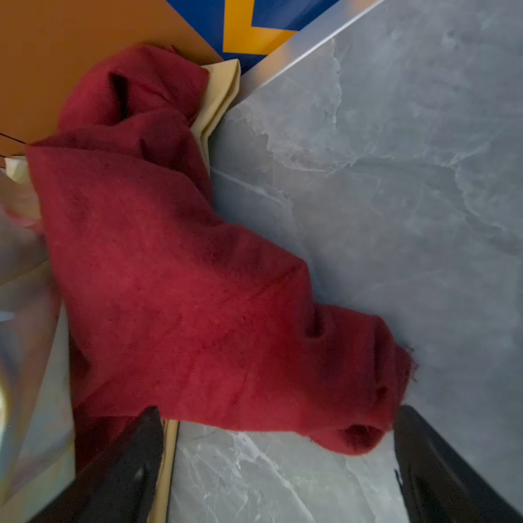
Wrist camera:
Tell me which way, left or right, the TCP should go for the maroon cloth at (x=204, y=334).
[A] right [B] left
[B] left

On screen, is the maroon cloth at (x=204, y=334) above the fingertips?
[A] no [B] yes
[B] yes

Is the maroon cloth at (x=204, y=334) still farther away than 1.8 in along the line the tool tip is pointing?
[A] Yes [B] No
[A] Yes

